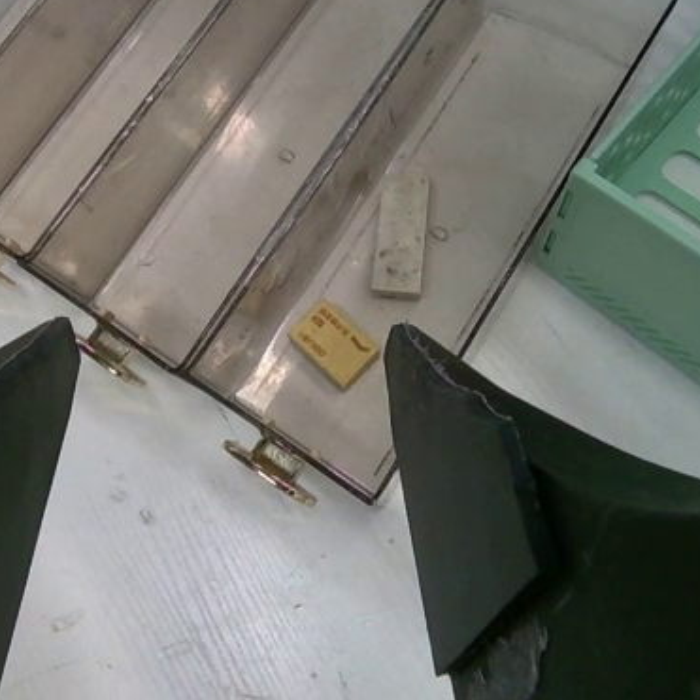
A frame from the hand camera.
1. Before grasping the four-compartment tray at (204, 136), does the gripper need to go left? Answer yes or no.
Yes
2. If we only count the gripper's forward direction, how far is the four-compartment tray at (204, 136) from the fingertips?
18.9cm
